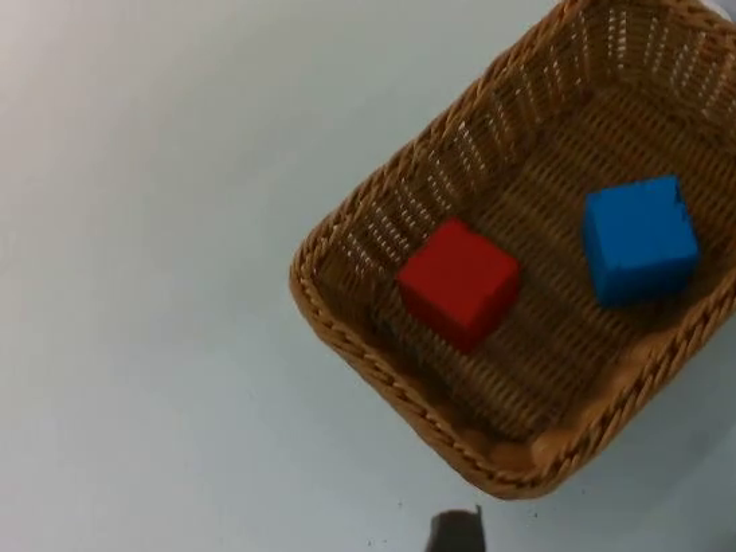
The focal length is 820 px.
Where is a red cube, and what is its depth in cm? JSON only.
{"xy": [458, 282], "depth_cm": 44.3}
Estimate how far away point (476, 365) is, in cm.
47.9
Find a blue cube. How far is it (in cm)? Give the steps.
Pixel: (637, 231)
Edge pixels: (625, 185), (653, 297)
Size in the image = √((653 - 625)² + (297 - 185)²) = 115 px
Actual size ≈ 6.7 cm
Depth = focal length × actual size / size in the image = 820 × 6.7 / 115 = 47.8 cm
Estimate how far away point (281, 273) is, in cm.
52.4
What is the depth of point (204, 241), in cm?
53.7
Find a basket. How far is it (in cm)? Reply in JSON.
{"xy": [619, 90], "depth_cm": 53.3}
